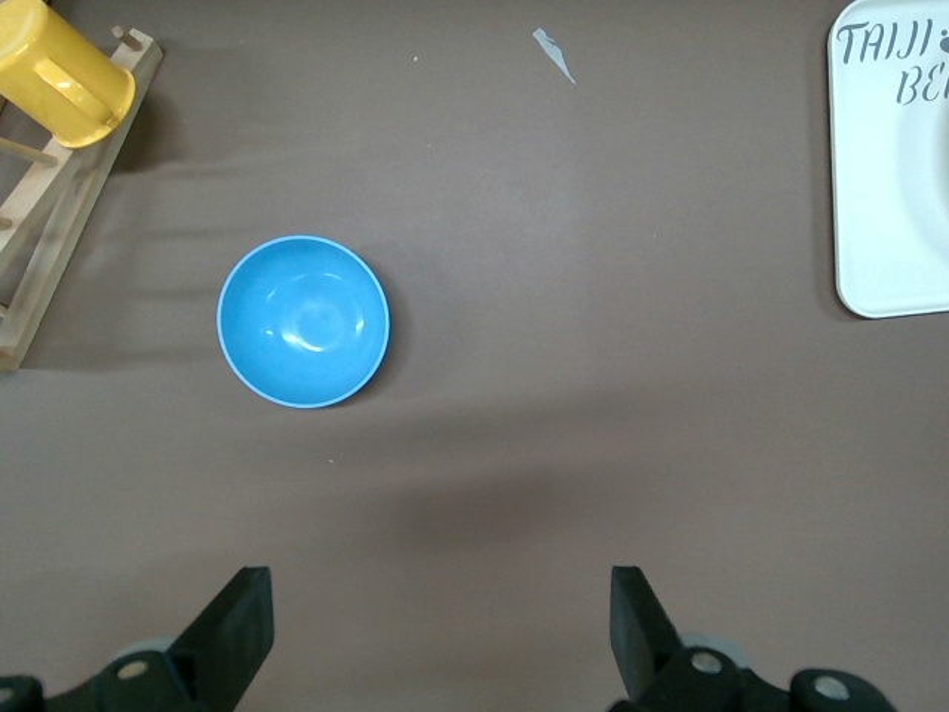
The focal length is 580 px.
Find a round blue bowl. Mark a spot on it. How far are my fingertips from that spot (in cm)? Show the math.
Where the fingertips would meet: pixel (443, 579), depth ≈ 16.4 cm
Round blue bowl: pixel (304, 321), depth ≈ 48.6 cm
Ahead = object depth - fingertip depth = 48.6 - 16.4 = 32.2 cm
Right of the fingertips ≈ -13.8 cm
Down from the fingertips ≈ -9.7 cm
Straight-line distance = sqrt(ahead^2 + right^2 + down^2) = sqrt(32.2^2 + (-13.8)^2 + (-9.7)^2) = 36.4 cm
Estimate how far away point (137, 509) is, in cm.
51.4
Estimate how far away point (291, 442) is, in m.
0.51
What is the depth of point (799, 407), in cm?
51.0
